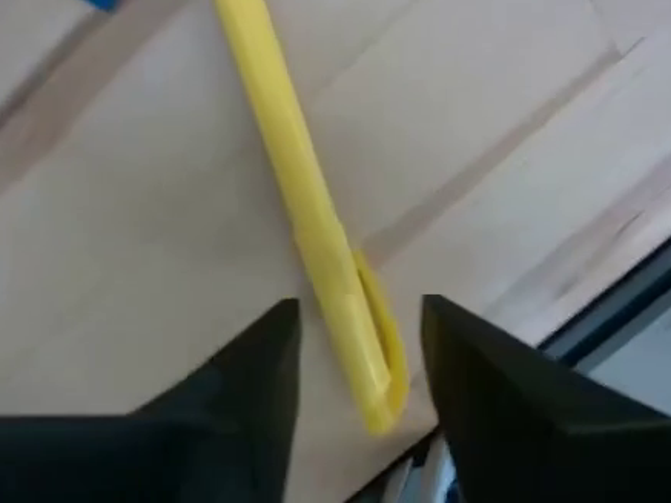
Distance from the end of the fingers to the yellow marker located at x=246, y=28, please. I need it in meters.
approximately 0.066 m
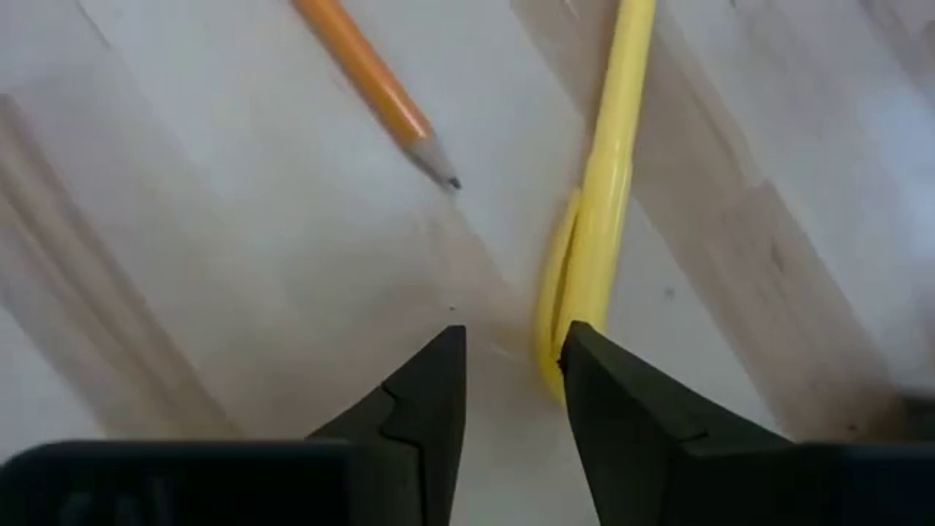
Distance from the end of the fingers to the yellow marker located at x=586, y=243, please. I need it in meters.
approximately 0.030 m
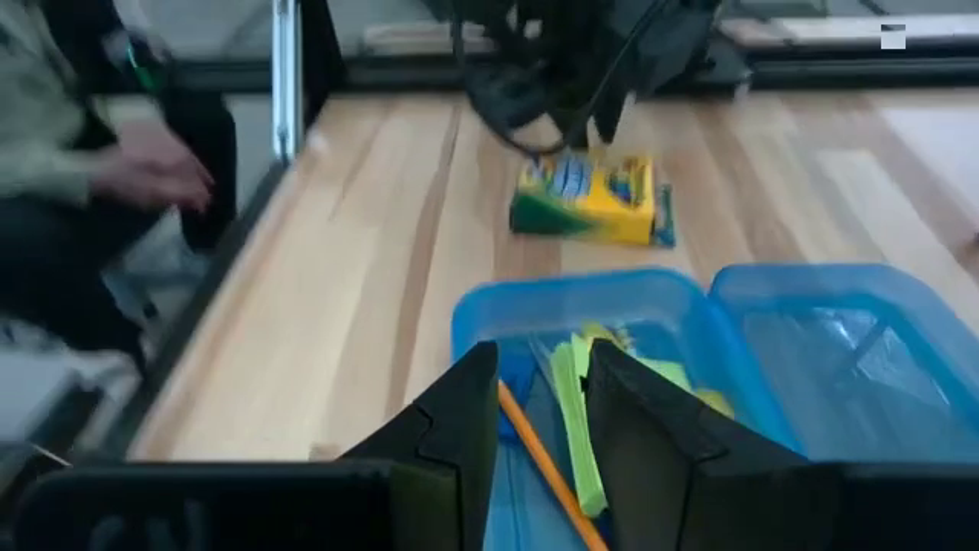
Distance from the end of the fingers to the orange pencil located at x=514, y=414, please. I need it in meters.
approximately 0.166 m
